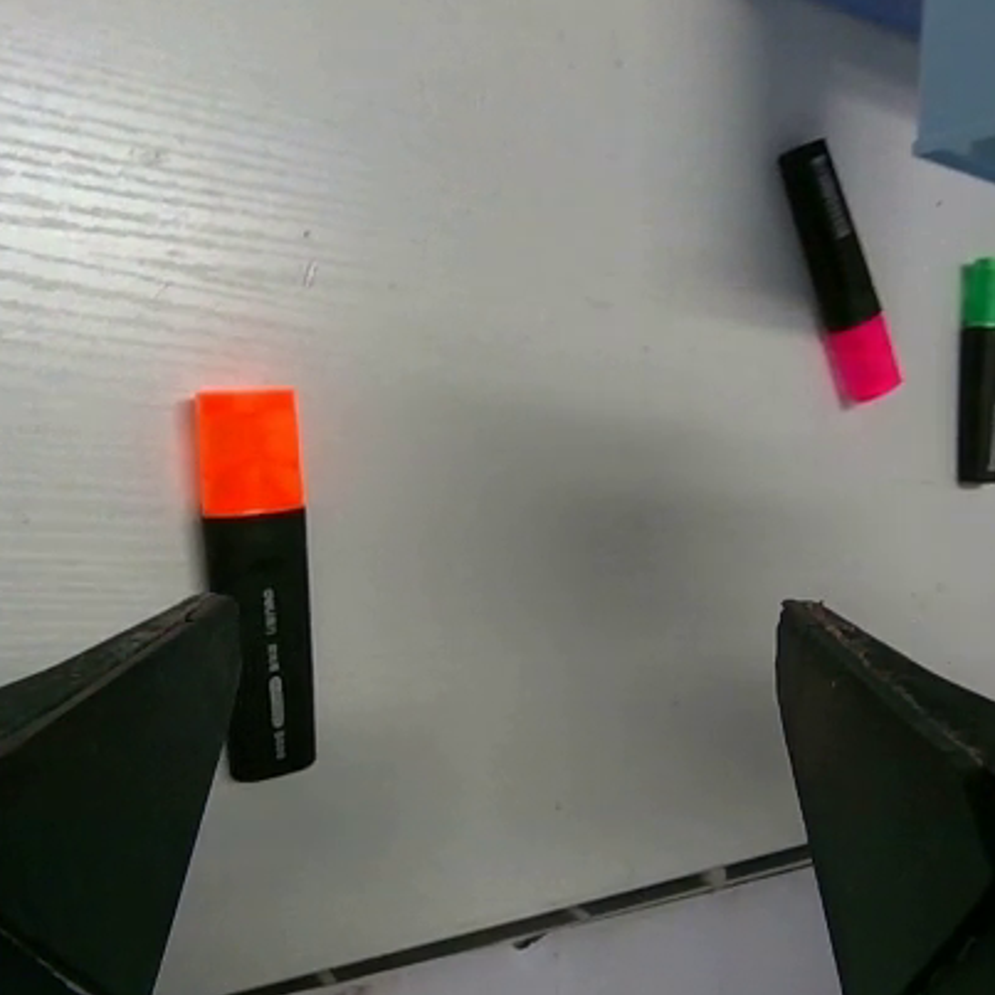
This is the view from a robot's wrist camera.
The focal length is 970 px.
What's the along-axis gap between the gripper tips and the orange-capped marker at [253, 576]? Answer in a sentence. The approach-axis offset between the TCP and the orange-capped marker at [253, 576] is 6.5 cm.
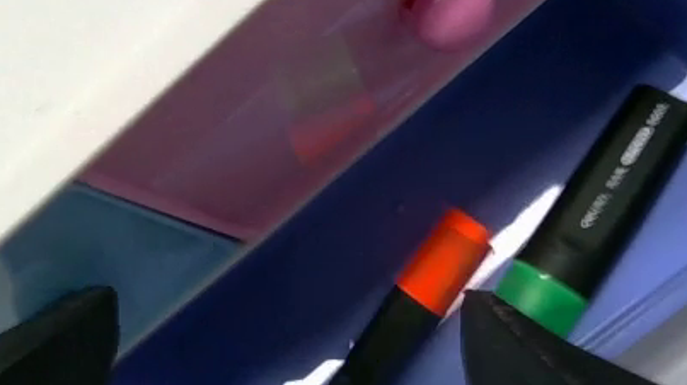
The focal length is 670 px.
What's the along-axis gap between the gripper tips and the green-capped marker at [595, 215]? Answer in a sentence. The approach-axis offset between the TCP and the green-capped marker at [595, 215] is 6.0 cm.
